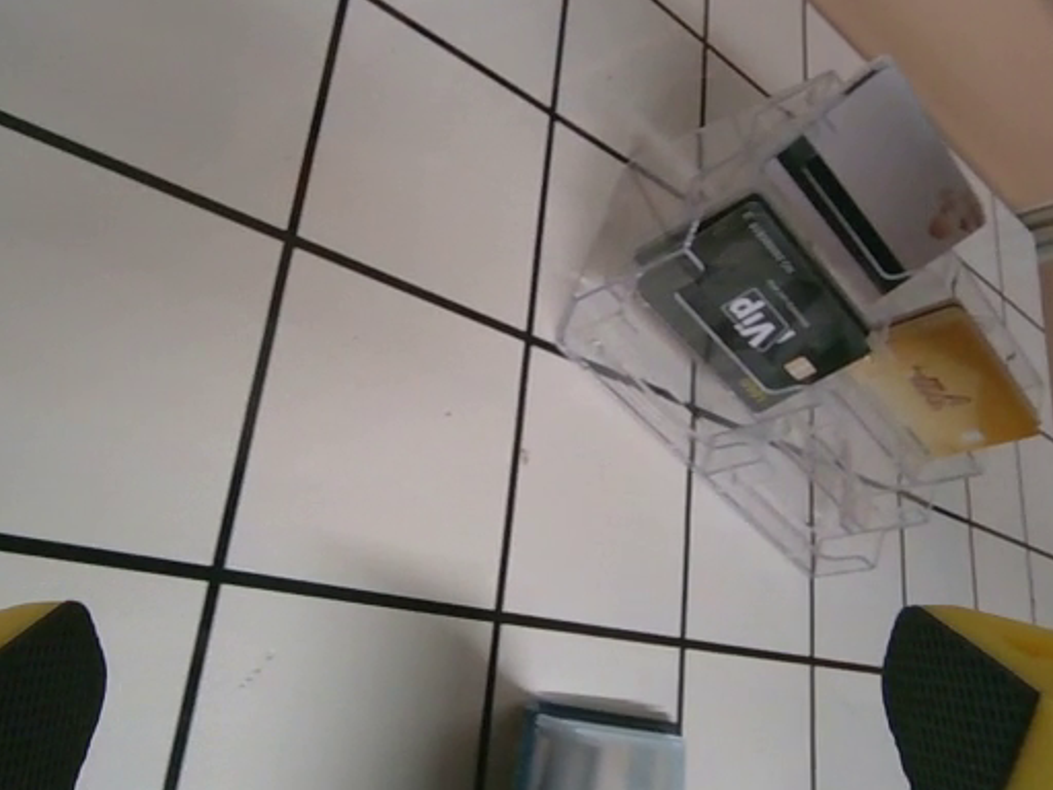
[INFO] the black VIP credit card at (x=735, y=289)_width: 5.7 centimeters
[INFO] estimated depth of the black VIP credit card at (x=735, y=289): 30.7 centimeters
